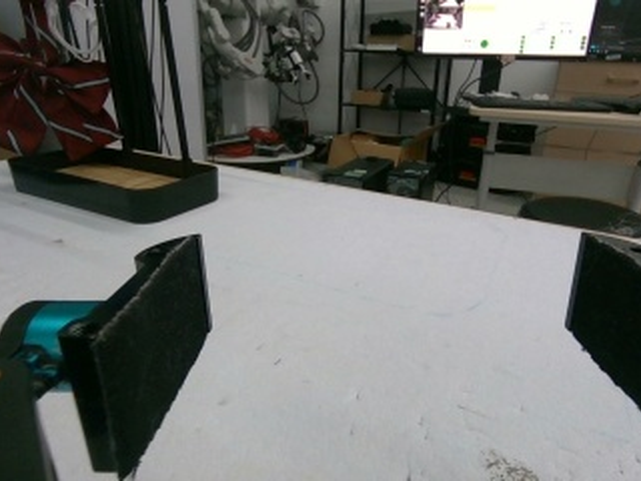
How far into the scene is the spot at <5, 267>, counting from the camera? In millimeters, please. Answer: Roughly 295 millimeters.
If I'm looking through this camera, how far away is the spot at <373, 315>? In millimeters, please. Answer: Its depth is about 245 millimeters.
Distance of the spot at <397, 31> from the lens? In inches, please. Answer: Its depth is about 109.8 inches.
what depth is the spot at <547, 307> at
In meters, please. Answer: Roughly 0.253 meters.
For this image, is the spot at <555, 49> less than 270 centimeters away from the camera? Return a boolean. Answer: true
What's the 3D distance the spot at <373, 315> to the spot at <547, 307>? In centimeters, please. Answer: 10.6 centimeters or so.
